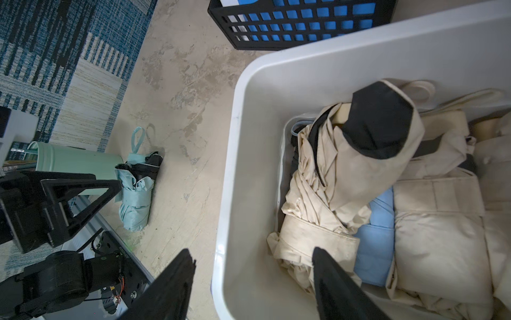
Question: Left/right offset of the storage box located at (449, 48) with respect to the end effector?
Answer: About 13 cm to the right, I think.

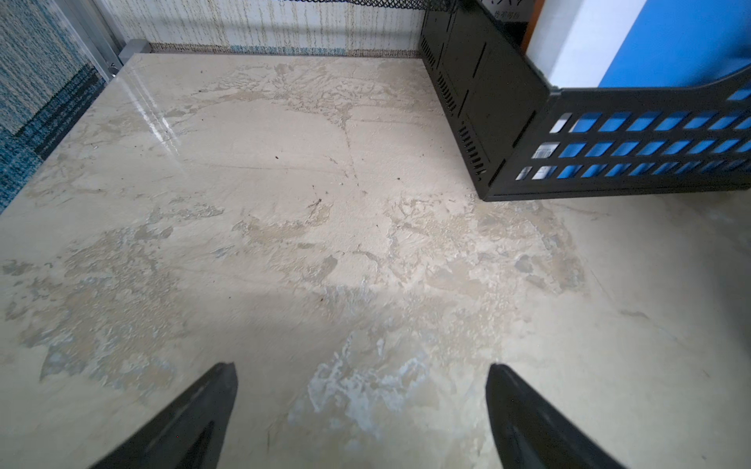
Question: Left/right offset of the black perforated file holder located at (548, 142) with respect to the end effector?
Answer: About 13 cm to the right, I think.

